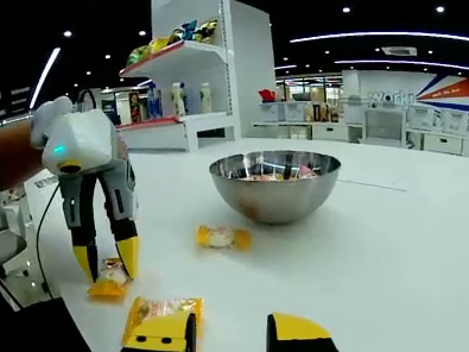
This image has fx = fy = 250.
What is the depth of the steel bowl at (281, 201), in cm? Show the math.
Real size: about 15.2 cm
Opposite edges: (217, 187), (331, 187)
Apparent size = 331 - 217 = 114 px
Distance from the camera = focal length * real size / apparent size = 250 * 15.2 / 114 = 33.3 cm
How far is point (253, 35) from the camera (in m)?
3.038
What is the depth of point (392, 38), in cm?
403.3
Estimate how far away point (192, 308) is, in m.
0.203
